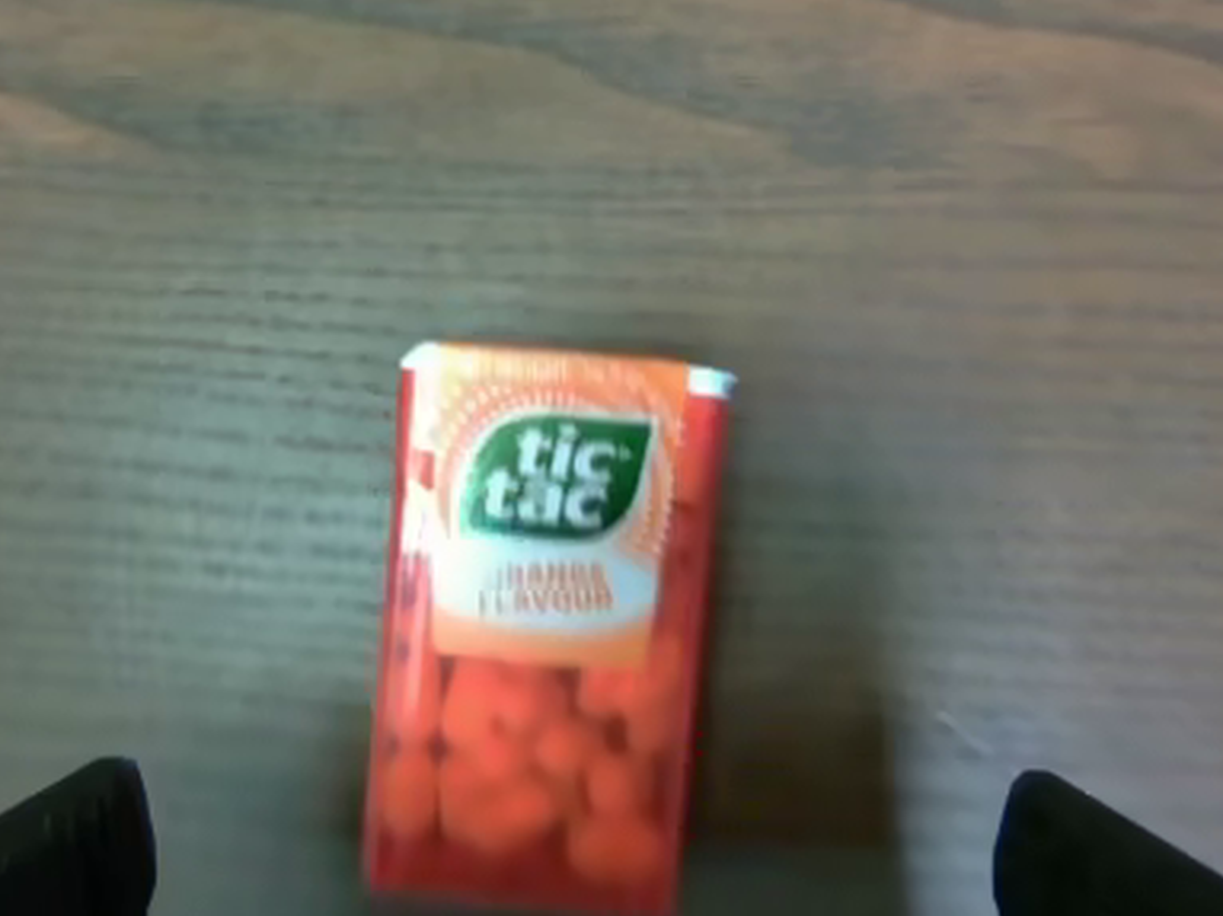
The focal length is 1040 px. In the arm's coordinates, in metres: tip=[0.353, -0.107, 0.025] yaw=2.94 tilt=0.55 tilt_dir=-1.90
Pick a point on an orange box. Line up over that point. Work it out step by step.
Orange box: pixel (550, 627)
Spot straight below the gripper: (553, 798)
Gap right in the image ~ -0.001 m
Gap up in the image ~ 0.018 m
Image right, in the arm's axes = (cos(yaw), sin(yaw)) = (cos(2.94), sin(2.94)) = (-0.980, 0.200)
Image up, in the arm's axes = (-sin(yaw), cos(yaw)) = (-0.200, -0.980)
Move = gap right * image right + gap up * image up = -0.001 * (-0.980, 0.200) + 0.018 * (-0.200, -0.980) = (-0.003, -0.018) m
Target = tip + move = (0.353, -0.107) + (-0.003, -0.018) = (0.350, -0.125) m
Distance to move = sqrt((-0.003)**2 + (-0.018)**2) = 0.018 m
Lined up to begin with (within 0.02 m)? 0.018 < 0.02, so yes
